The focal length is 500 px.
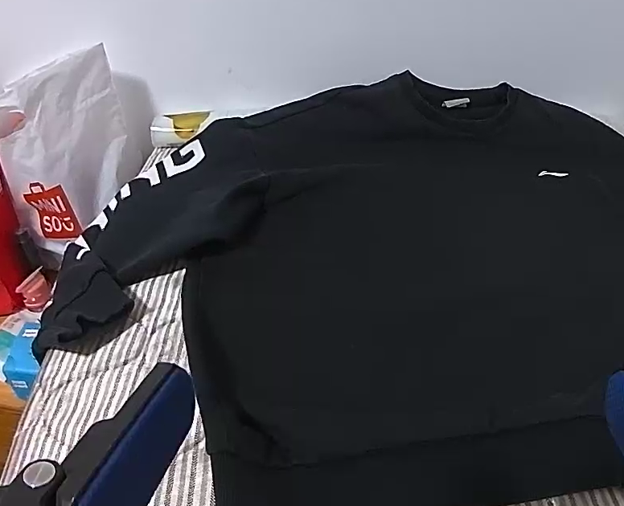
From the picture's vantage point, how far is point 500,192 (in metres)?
0.521

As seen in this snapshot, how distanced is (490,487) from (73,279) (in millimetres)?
404

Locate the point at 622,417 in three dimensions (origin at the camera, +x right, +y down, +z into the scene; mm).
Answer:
(66, 37, 89)

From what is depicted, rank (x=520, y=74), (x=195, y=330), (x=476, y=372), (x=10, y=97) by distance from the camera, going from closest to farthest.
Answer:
(x=476, y=372) → (x=195, y=330) → (x=10, y=97) → (x=520, y=74)

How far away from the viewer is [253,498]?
28.5 cm

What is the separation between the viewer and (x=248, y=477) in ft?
0.971

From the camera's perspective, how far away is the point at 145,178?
60.4 cm

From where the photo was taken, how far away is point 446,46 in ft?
2.088

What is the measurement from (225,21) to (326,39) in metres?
0.144

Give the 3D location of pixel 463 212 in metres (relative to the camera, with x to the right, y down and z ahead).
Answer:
(0.155, -0.041, 0.495)

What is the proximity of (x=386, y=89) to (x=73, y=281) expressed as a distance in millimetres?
458

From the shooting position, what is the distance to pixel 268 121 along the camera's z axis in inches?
25.77

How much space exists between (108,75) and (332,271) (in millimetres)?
439

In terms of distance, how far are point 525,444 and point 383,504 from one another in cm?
10.0

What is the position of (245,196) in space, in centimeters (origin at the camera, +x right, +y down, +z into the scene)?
(-7.1, -5.9, 52.5)

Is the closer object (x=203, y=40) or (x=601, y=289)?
(x=601, y=289)

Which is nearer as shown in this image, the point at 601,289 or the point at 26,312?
the point at 601,289

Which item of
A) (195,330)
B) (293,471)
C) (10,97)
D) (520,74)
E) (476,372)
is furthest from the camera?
(520,74)

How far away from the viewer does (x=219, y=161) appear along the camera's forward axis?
60.0cm

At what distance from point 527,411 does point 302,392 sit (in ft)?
0.522

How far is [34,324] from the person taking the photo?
577 millimetres

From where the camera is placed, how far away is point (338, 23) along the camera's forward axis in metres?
0.630

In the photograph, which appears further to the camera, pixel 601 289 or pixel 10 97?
pixel 10 97
